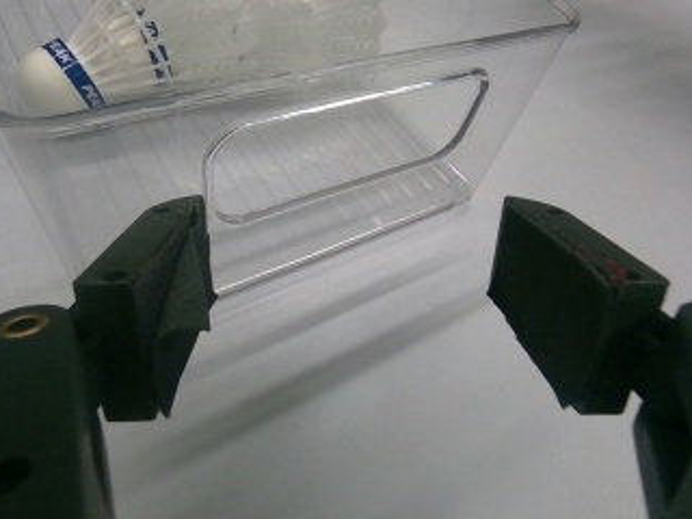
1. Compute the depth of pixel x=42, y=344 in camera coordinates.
around 6.6 cm
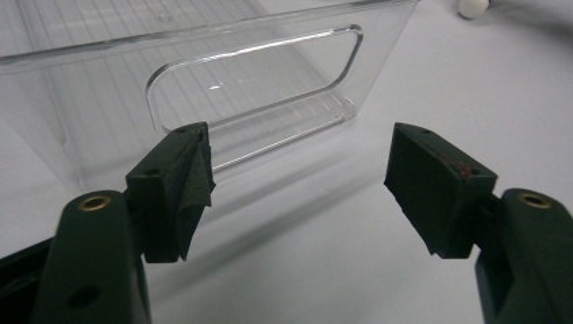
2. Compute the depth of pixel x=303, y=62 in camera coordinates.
around 20.8 cm
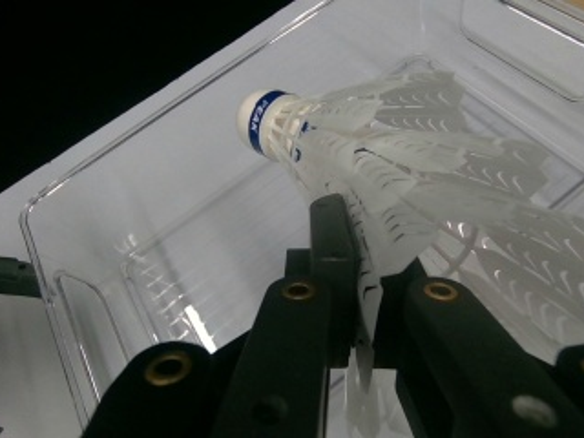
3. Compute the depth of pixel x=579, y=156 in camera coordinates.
around 21.5 cm
